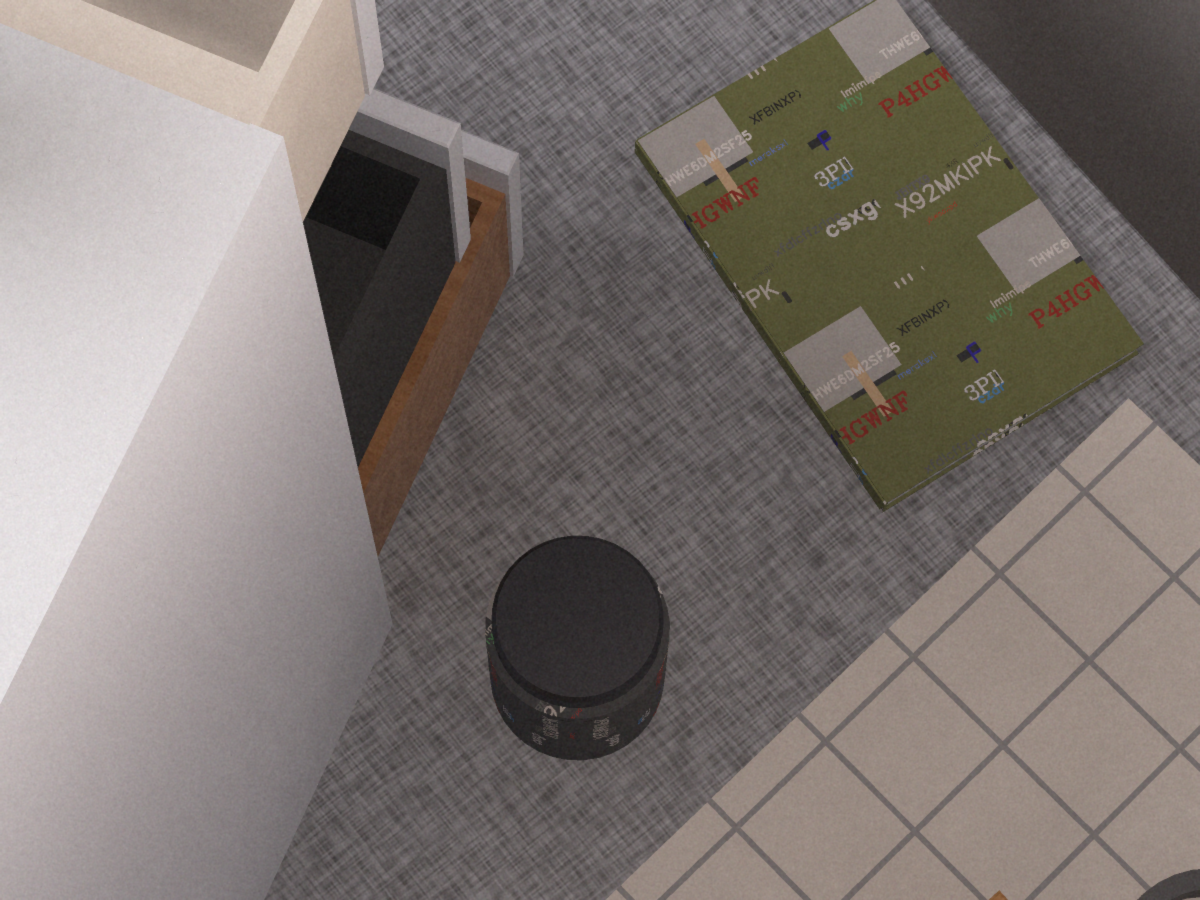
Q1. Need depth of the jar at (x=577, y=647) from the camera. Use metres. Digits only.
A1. 1.42

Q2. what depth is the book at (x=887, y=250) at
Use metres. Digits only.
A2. 1.58

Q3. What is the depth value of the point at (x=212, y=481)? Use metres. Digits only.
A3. 1.06

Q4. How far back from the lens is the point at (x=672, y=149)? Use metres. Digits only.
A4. 1.60

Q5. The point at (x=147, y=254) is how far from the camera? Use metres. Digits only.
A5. 0.95

